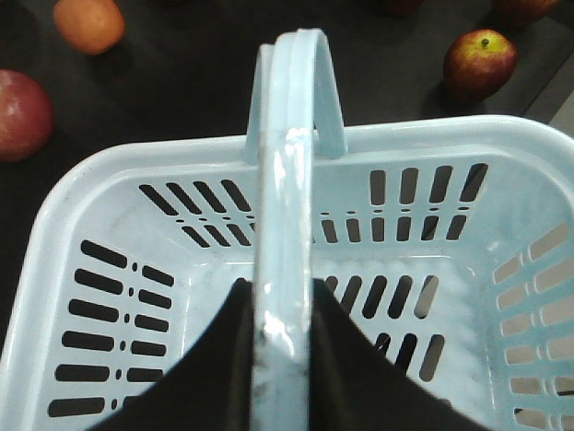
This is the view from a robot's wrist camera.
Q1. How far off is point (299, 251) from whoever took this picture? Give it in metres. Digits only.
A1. 0.106

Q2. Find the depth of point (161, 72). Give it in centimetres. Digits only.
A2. 56.5

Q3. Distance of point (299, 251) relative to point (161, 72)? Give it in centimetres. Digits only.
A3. 52.1

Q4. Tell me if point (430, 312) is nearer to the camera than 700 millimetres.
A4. Yes.

